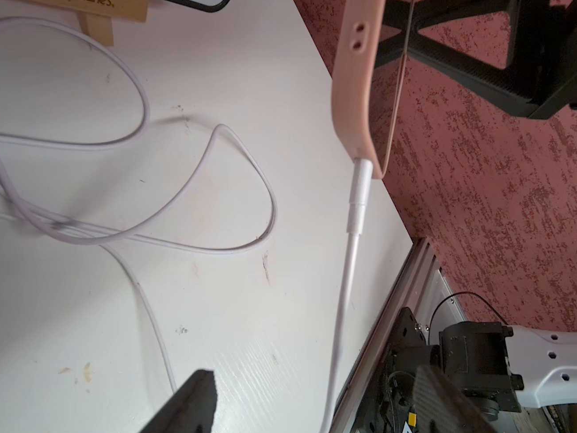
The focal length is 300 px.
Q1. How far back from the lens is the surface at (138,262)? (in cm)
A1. ~23.5cm

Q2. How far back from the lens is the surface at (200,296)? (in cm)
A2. ~25.8cm

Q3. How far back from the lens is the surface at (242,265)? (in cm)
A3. ~29.5cm

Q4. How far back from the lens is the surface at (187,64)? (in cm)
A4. ~32.5cm

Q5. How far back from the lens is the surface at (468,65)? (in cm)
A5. ~13.6cm

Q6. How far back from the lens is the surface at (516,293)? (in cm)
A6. ~56.4cm

